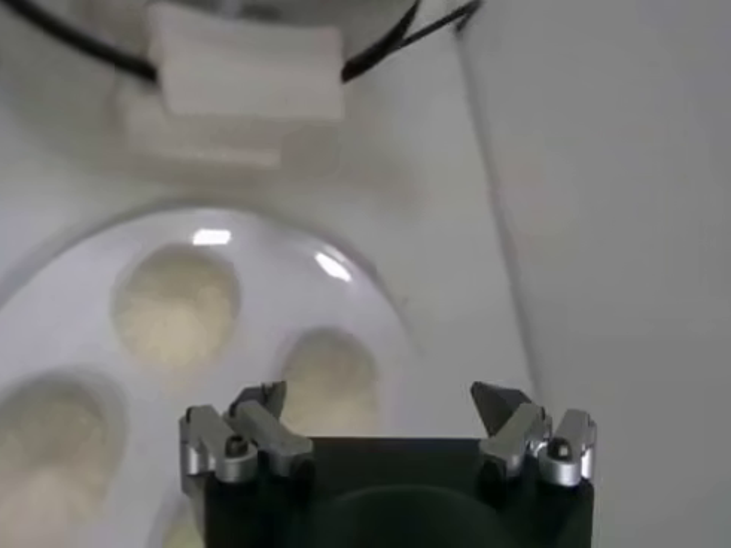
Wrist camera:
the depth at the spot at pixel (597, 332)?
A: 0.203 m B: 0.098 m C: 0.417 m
C
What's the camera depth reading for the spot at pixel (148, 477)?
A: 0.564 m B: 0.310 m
B
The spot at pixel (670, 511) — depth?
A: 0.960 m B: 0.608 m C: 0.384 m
C
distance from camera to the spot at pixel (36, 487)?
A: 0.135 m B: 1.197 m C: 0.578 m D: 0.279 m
D
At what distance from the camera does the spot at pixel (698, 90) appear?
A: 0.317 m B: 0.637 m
A
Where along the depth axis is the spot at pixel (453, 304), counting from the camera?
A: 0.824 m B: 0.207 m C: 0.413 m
C
